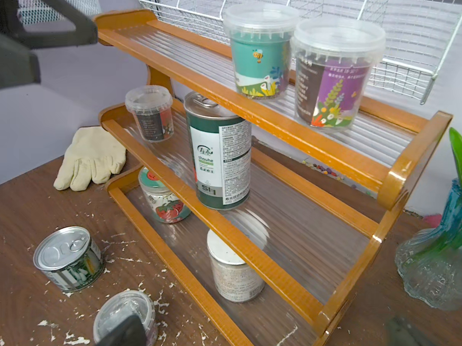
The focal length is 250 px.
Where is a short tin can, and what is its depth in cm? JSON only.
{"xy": [68, 257], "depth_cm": 38.3}
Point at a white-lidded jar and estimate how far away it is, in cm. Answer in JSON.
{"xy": [338, 45], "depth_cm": 17.0}
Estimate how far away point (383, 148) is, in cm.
20.1
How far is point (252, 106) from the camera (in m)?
0.235
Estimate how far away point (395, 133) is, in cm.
21.7
